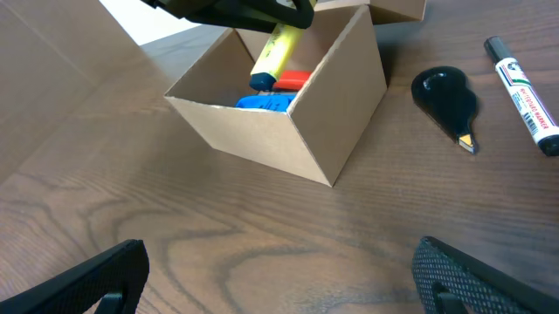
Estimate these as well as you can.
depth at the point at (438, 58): 30.5 centimetres.
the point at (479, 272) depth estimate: 7.1 centimetres.
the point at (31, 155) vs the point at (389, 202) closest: The point at (389, 202).
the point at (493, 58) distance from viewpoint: 26.0 centimetres.
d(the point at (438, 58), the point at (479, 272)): 29.8 centimetres.
